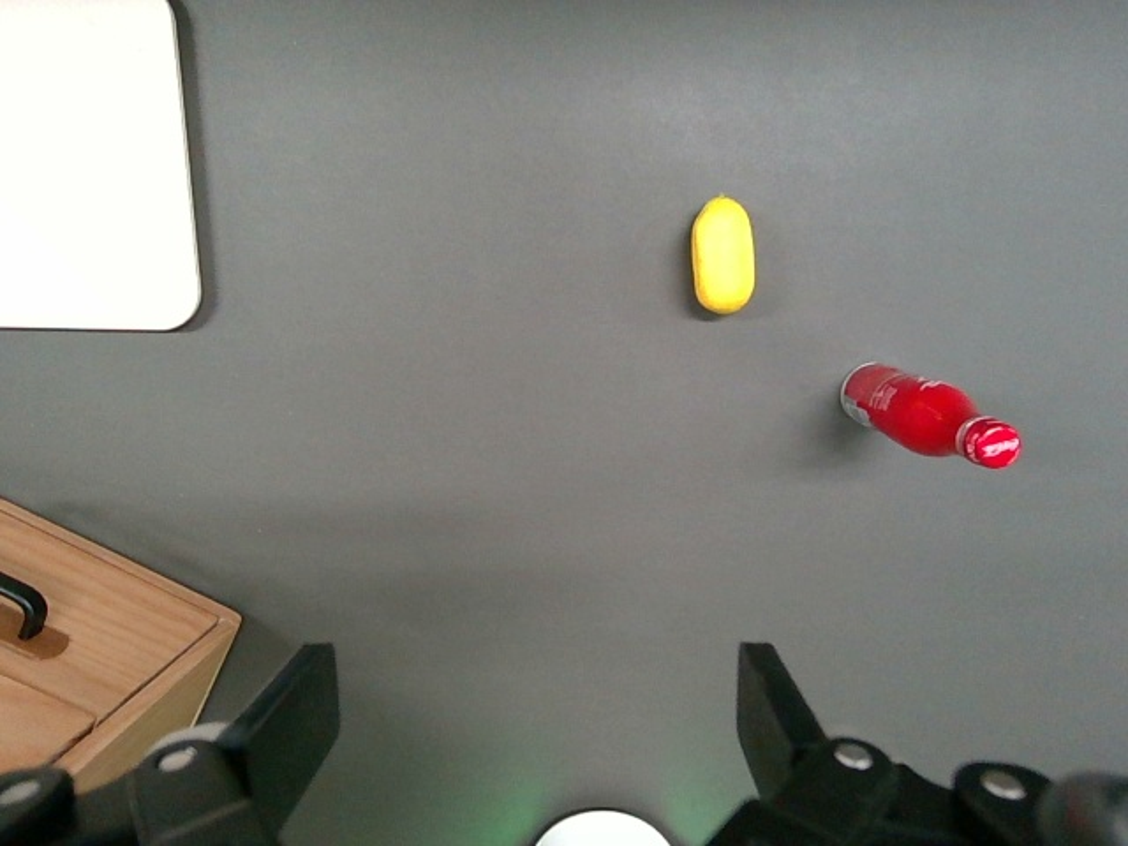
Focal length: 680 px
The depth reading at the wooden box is 50.9 centimetres.
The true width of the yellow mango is 4.4 centimetres.
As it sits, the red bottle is 19.0 centimetres tall.
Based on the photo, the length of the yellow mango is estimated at 8.8 centimetres.
